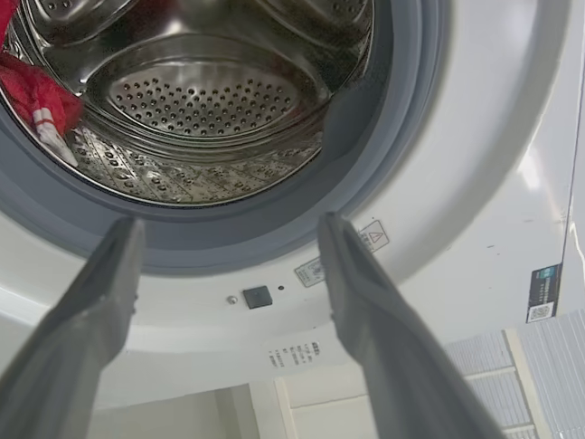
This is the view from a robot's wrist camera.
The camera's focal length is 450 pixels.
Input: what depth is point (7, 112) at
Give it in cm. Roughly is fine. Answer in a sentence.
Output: That's 35 cm.
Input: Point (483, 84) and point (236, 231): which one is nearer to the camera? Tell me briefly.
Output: Point (483, 84), by the look of it.
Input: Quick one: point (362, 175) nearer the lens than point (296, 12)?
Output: yes
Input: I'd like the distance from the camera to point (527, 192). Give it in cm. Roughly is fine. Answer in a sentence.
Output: I'd say 34 cm.
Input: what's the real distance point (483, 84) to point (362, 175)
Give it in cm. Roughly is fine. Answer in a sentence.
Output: I'd say 10 cm.
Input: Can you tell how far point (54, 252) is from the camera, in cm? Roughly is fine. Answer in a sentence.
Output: I'd say 35 cm.
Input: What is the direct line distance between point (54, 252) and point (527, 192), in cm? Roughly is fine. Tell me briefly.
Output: Close to 37 cm.
